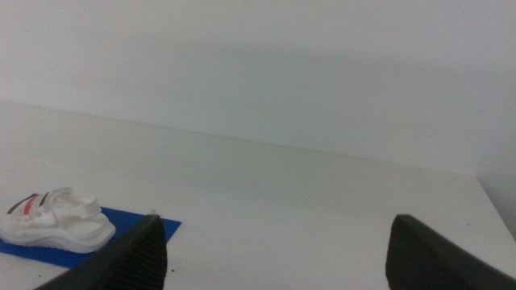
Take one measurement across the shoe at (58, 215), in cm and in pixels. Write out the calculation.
True span ≈ 6.2 cm
Edges: (54, 247), (62, 187)
Span in the image = √((62 - 54)² + (247 - 187)²) = 61 px
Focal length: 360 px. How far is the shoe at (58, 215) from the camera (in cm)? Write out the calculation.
Distance = focal length · true span / span in the image = 360 · 6.2 / 61 = 36.6 cm
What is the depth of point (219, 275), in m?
0.36
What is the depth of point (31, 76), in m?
0.72
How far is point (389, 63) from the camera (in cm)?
57.1
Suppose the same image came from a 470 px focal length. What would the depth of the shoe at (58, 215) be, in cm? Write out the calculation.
Distance = focal length · true span / span in the image = 470 · 6.2 / 61 = 47.8 cm
